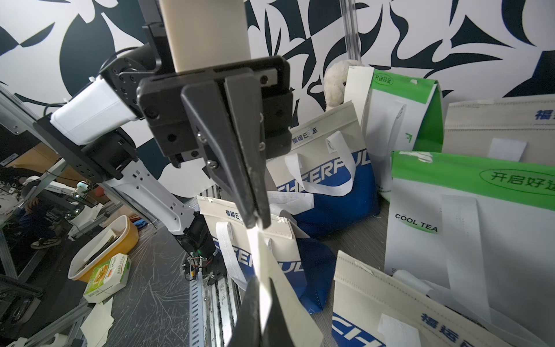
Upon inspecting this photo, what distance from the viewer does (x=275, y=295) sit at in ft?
0.247

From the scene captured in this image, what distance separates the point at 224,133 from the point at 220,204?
24.1cm

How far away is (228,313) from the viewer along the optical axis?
1.507 ft

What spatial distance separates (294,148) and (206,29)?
286 mm

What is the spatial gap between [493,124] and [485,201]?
0.101 meters

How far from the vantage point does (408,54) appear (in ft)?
1.876

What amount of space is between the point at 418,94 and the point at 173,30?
36.4 cm

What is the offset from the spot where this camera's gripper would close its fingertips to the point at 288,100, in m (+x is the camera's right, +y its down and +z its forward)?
(0.015, -0.102, 0.049)

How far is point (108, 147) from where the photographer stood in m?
0.365

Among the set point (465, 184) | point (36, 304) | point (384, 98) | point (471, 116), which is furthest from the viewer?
point (36, 304)

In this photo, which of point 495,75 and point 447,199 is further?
point 495,75

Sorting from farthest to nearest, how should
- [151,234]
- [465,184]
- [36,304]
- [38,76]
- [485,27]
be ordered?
[36,304], [151,234], [38,76], [485,27], [465,184]

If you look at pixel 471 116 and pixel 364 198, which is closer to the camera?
pixel 471 116

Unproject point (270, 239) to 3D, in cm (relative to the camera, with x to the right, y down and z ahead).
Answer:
(0.5, 8.6, 27.9)

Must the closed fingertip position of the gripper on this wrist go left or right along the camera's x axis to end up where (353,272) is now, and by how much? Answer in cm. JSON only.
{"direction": "right", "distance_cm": 7.9}

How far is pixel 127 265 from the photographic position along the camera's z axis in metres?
0.689

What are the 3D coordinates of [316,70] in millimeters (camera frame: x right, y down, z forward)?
(191, -378, 753)

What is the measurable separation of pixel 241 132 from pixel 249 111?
1.4 cm

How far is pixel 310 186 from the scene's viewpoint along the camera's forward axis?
395mm

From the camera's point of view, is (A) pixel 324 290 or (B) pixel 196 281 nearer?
(A) pixel 324 290

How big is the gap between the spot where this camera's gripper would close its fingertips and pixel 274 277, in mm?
14

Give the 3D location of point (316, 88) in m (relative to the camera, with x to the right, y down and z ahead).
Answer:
(0.201, -0.327, 0.788)

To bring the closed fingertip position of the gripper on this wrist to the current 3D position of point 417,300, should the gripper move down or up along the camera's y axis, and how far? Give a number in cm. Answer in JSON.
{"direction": "down", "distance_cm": 3.8}

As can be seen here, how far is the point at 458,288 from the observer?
18.8cm

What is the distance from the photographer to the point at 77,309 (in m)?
0.656

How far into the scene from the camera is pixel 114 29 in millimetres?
523

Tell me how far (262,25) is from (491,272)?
73.6cm
